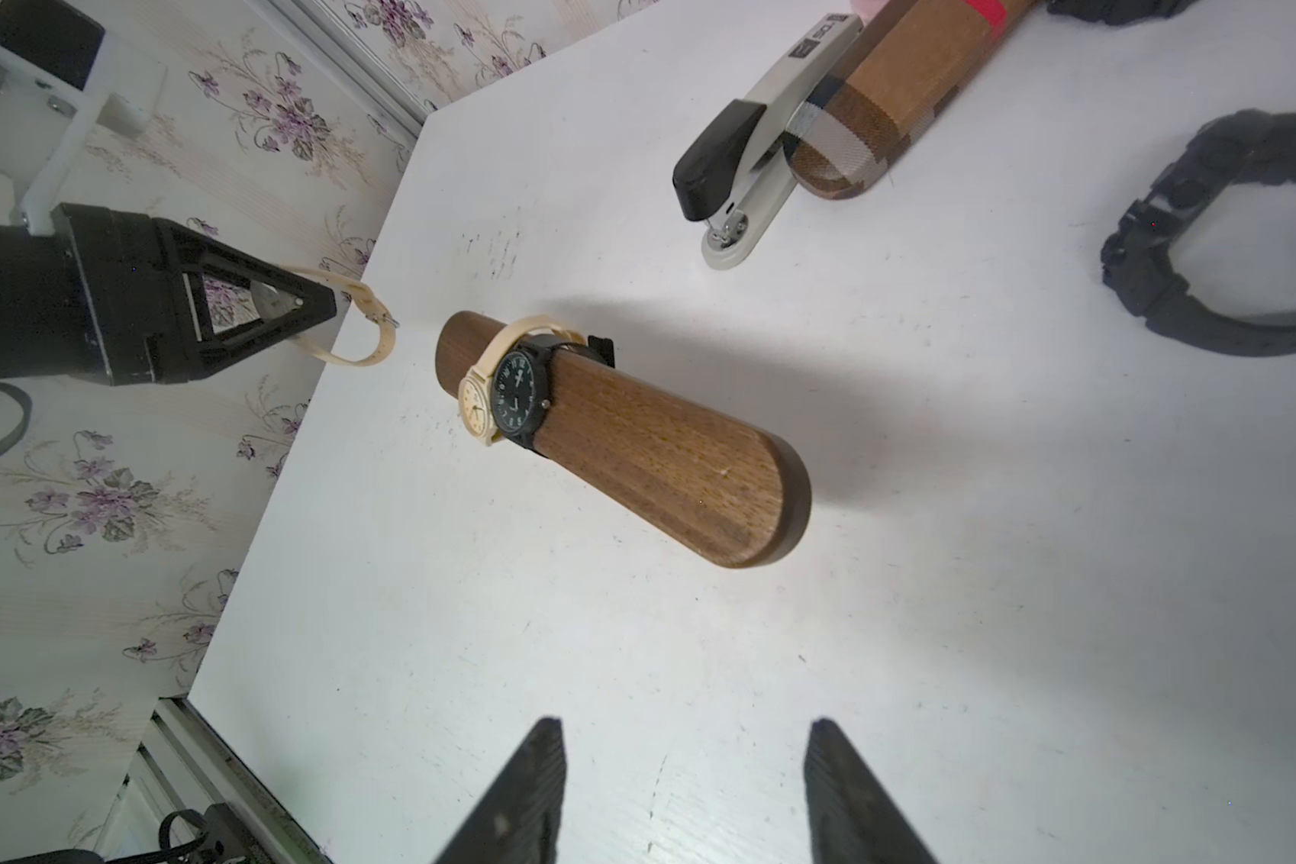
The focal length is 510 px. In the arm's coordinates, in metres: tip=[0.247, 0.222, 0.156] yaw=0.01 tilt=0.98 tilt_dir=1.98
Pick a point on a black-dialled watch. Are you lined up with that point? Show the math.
Black-dialled watch: at (520, 389)
Spot straight below the gripper: (863, 718)
Error right in the picture ~ -0.124 m
Error up in the picture ~ 0.136 m
Picture right, in the arm's axes = (cos(yaw), sin(yaw)) = (cos(0.01), sin(0.01)) = (1.000, 0.010)
Picture up, in the arm's axes = (-sin(yaw), cos(yaw)) = (-0.010, 1.000)
Move = error right * picture right + error up * picture up = -0.124 * (1.000, 0.010) + 0.136 * (-0.010, 1.000) = (-0.125, 0.135) m
Goal = tip + move = (0.247, 0.222) + (-0.125, 0.135) = (0.122, 0.357) m
Distance to move = sqrt((-0.125)**2 + 0.135**2) = 0.184 m
Lined up (within 0.02 m)? 0.184 >= 0.02, so no
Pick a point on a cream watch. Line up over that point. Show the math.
Cream watch: at (475, 402)
Spot straight below the gripper: (863, 718)
Error right in the picture ~ -0.163 m
Error up in the picture ~ 0.142 m
Picture right, in the arm's axes = (cos(yaw), sin(yaw)) = (cos(0.01), sin(0.01)) = (1.000, 0.010)
Picture up, in the arm's axes = (-sin(yaw), cos(yaw)) = (-0.010, 1.000)
Move = error right * picture right + error up * picture up = -0.163 * (1.000, 0.010) + 0.142 * (-0.010, 1.000) = (-0.164, 0.140) m
Goal = tip + move = (0.247, 0.222) + (-0.164, 0.140) = (0.083, 0.362) m
Distance to move = sqrt((-0.164)**2 + 0.140**2) = 0.216 m
Lined up before moving (within 0.02 m)? 0.216 >= 0.02, so no
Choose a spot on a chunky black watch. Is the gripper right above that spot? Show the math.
Chunky black watch: at (1248, 147)
Spot straight below the gripper: (863, 718)
Error right in the picture ~ 0.157 m
Error up in the picture ~ 0.165 m
Picture right, in the arm's axes = (cos(yaw), sin(yaw)) = (cos(0.01), sin(0.01)) = (1.000, 0.010)
Picture up, in the arm's axes = (-sin(yaw), cos(yaw)) = (-0.010, 1.000)
Move = error right * picture right + error up * picture up = 0.157 * (1.000, 0.010) + 0.165 * (-0.010, 1.000) = (0.155, 0.167) m
Goal = tip + move = (0.247, 0.222) + (0.155, 0.167) = (0.402, 0.389) m
Distance to move = sqrt(0.155**2 + 0.167**2) = 0.228 m
Lined up (within 0.02 m)? 0.228 >= 0.02, so no
